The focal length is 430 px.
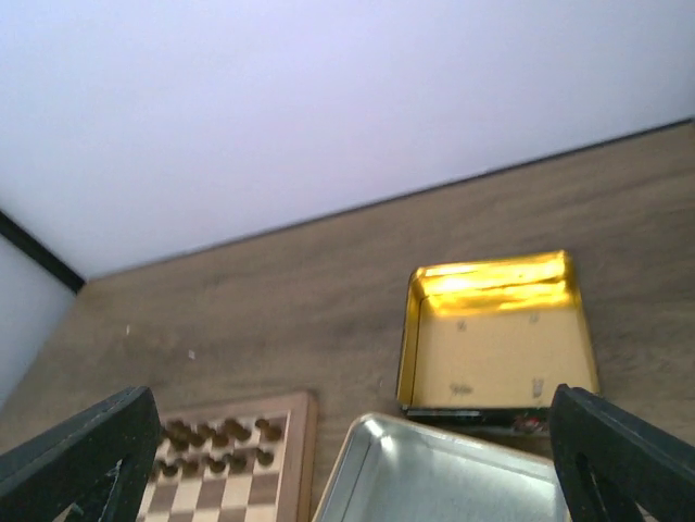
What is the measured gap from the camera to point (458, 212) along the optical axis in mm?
613

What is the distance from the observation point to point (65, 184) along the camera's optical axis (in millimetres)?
760

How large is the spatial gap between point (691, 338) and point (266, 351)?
1.518ft

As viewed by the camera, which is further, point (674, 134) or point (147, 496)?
point (674, 134)

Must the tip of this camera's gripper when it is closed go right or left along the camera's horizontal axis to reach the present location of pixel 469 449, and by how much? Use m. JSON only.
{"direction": "right", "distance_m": 0.104}

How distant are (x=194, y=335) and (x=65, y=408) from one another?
9.08 inches

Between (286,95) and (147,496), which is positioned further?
(286,95)

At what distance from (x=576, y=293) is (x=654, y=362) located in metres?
0.09

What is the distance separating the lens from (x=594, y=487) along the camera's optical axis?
0.08 metres

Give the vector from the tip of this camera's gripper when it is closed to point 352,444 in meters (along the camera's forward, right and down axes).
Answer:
(0.292, 0.005, 0.134)

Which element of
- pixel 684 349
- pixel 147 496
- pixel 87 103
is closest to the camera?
pixel 684 349

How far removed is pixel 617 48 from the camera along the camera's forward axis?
53.5 centimetres

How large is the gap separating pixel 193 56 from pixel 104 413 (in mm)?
613

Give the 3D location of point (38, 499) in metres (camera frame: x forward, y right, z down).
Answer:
(0.061, -0.045, 0.035)

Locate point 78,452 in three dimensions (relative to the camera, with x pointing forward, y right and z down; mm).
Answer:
(69, -44, 32)

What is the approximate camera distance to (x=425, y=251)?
1.917 feet

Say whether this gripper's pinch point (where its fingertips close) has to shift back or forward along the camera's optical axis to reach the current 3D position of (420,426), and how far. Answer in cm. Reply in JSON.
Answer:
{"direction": "forward", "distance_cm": 27.8}

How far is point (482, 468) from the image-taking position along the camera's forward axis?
37.1 cm

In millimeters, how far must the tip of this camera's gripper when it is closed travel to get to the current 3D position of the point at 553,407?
45

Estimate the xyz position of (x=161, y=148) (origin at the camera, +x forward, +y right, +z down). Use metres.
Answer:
(0.690, -0.302, -0.184)

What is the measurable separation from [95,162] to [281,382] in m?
0.51

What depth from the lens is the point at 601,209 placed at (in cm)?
51.8

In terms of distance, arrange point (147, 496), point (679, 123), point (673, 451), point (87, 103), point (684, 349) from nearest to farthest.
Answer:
point (673, 451), point (684, 349), point (147, 496), point (679, 123), point (87, 103)

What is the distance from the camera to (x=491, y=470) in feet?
1.21

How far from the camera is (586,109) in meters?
0.59

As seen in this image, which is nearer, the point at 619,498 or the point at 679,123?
the point at 619,498

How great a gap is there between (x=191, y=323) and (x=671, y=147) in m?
0.72
